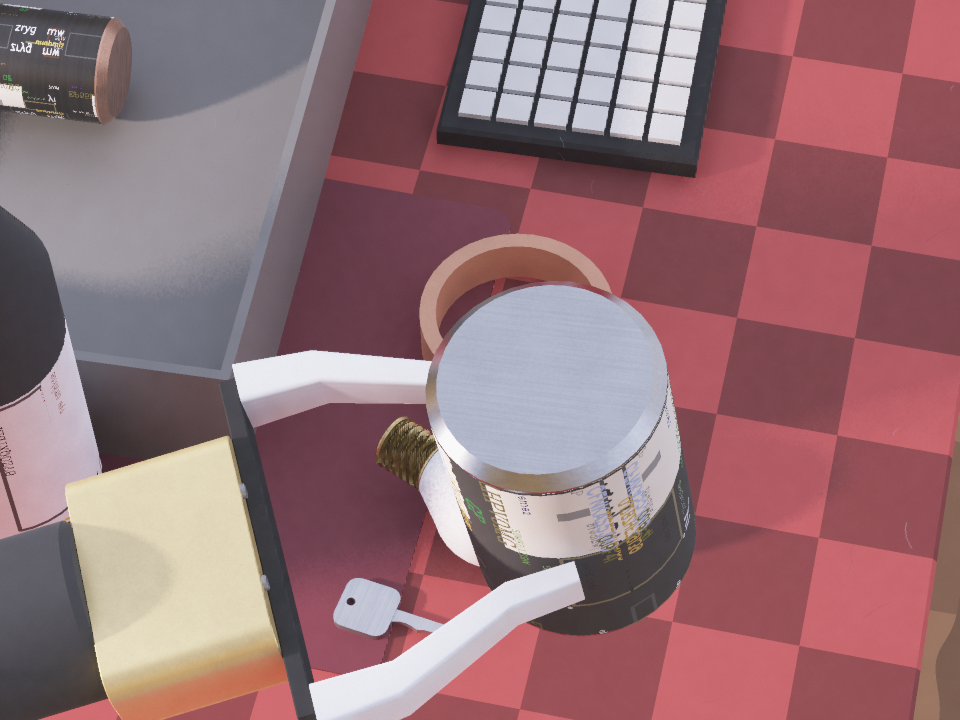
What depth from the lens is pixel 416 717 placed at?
44.66 inches

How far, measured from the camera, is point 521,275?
1267 mm

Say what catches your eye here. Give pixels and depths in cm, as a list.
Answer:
- key (375, 611): 115.9 cm

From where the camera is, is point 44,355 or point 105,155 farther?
point 105,155

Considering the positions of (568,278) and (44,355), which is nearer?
(44,355)

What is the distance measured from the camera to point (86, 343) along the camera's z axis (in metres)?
1.246

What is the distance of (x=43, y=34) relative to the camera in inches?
50.73

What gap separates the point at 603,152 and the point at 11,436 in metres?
0.366

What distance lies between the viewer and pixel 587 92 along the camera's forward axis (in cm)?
131.4

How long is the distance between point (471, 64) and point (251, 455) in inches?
20.17

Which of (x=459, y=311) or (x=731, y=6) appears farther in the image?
(x=731, y=6)

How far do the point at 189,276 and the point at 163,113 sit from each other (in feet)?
0.344

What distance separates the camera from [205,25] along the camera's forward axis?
4.466ft

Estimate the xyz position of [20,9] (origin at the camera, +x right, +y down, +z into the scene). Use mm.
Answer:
(-227, -173, 1302)

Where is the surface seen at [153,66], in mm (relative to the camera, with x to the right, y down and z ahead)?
(-167, -150, 1346)

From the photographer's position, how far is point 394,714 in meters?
0.808

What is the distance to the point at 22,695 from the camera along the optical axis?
0.819 m

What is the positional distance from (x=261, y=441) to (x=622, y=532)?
43.0cm
